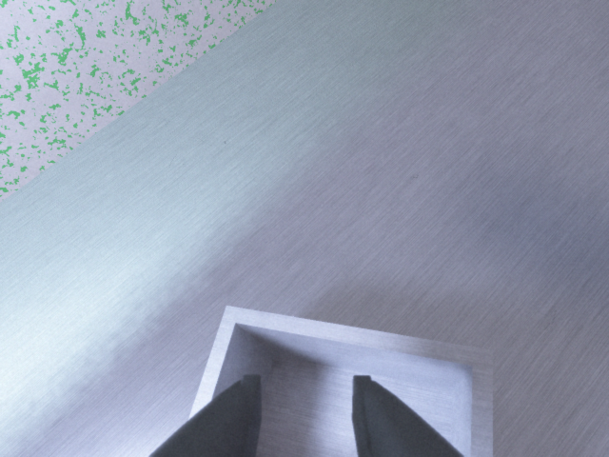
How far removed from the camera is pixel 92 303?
0.903 feet

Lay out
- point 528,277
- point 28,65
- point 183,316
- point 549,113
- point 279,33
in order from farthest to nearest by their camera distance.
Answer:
point 28,65
point 279,33
point 549,113
point 183,316
point 528,277

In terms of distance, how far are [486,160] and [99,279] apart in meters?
0.291

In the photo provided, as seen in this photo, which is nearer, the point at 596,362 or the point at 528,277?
the point at 596,362

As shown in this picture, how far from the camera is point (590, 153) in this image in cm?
25.3

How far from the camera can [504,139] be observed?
0.894 ft

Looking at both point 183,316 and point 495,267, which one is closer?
point 495,267

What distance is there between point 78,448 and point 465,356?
0.734 ft

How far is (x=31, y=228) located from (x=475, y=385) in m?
0.352

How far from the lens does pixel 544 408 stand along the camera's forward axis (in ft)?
0.618

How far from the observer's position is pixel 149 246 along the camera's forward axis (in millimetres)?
291

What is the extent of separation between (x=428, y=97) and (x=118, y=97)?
0.423 metres

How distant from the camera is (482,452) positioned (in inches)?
5.13

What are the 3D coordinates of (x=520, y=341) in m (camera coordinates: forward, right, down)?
(0.206, 0.115, 0.060)

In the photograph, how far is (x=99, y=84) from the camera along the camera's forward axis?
0.502m

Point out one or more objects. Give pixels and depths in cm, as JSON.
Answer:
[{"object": "bin", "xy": [323, 382], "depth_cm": 21.3}]

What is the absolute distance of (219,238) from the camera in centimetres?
28.1

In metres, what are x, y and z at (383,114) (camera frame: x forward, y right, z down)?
(0.309, 0.063, -0.091)
